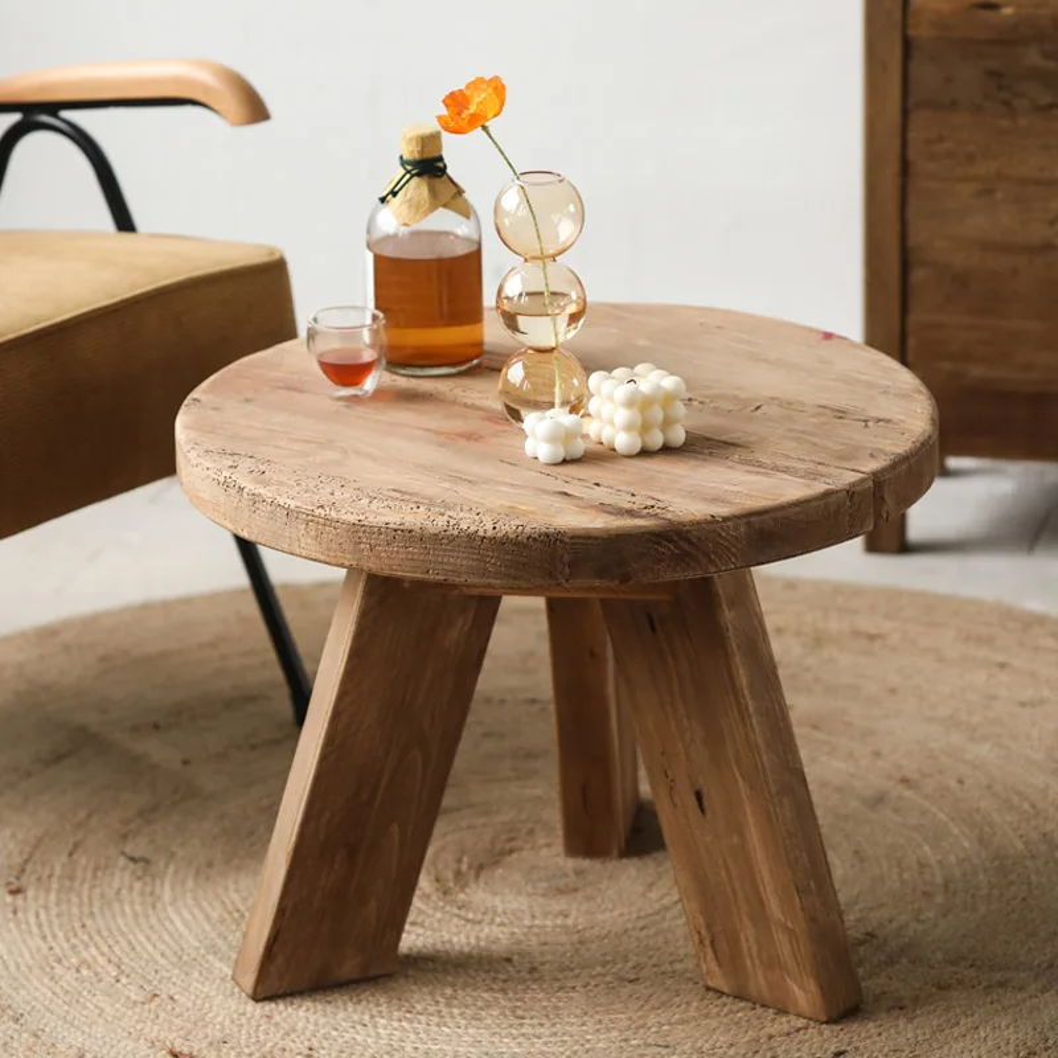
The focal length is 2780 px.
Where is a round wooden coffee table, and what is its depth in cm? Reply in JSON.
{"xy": [605, 612], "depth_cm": 218.0}
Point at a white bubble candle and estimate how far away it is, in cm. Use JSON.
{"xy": [636, 409], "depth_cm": 206.8}
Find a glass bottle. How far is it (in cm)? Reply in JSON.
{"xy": [426, 265], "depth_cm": 228.4}
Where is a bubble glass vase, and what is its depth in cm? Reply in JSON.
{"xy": [541, 295], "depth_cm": 221.2}
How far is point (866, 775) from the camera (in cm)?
262.7
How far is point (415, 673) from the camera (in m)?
2.201
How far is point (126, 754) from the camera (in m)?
2.723
